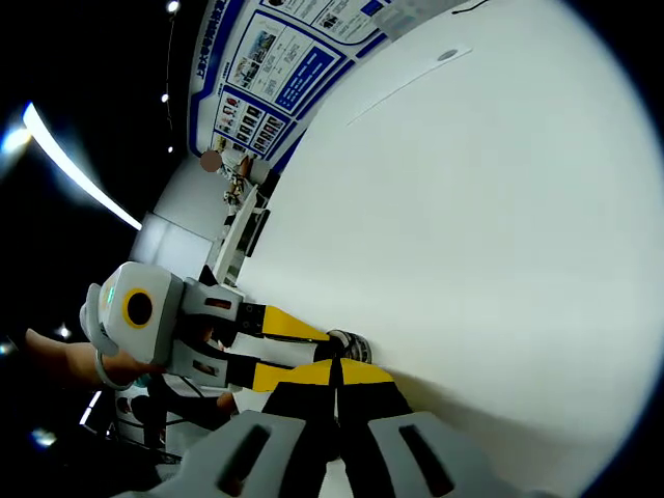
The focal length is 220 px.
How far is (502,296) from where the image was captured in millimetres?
82

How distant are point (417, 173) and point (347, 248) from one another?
0.097 m

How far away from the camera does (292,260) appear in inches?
12.55

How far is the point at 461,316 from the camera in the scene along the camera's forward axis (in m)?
0.097

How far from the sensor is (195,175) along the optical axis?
3643 millimetres

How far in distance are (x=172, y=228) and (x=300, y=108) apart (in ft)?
10.797

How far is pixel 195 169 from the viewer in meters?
3.667

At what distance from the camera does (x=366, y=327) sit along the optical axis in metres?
0.149

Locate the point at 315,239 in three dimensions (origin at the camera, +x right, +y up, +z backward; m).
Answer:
(-0.026, 0.022, -0.281)

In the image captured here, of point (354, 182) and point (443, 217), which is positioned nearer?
point (443, 217)

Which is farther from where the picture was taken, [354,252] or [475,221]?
[354,252]

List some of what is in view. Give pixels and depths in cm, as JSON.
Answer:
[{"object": "small metal wheel", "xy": [349, 344], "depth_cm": 12.9}]

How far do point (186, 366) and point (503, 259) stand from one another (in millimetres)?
220

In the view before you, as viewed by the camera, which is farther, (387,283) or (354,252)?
(354,252)

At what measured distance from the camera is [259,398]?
23.3 cm

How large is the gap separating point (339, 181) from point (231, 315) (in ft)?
0.752

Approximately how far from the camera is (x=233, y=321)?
141 mm

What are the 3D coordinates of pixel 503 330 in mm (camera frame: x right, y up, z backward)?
(78, -34, -75)
